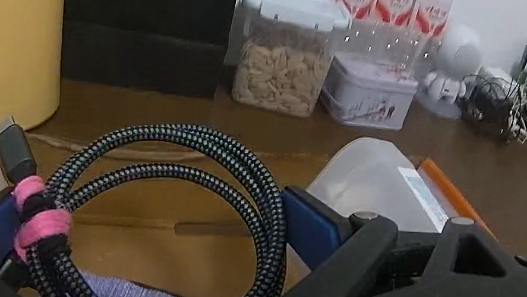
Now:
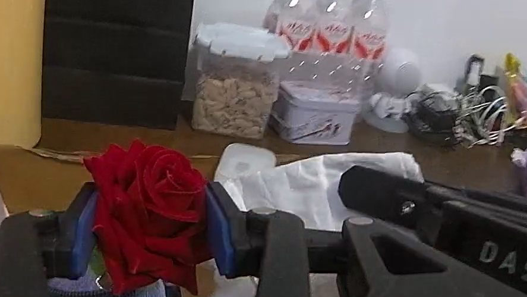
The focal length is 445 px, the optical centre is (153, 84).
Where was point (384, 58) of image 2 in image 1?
[444, 35]
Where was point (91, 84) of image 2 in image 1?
[120, 44]
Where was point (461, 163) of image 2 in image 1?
[514, 161]
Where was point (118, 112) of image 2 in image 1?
[150, 77]
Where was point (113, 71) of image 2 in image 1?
[146, 30]
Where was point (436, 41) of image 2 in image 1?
[497, 21]
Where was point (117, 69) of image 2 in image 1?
[151, 29]
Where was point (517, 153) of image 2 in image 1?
out of view
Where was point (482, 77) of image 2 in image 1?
out of view
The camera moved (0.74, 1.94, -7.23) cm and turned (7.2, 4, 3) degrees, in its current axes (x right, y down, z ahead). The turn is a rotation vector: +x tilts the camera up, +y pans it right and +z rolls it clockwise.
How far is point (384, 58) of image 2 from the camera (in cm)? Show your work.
In image 1: (444, 35)
Lens distortion: too large to triangulate
Depth ≈ 63.8 cm
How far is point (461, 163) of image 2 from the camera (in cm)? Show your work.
In image 1: (514, 161)
Lens distortion: too large to triangulate
Depth ≈ 54.6 cm
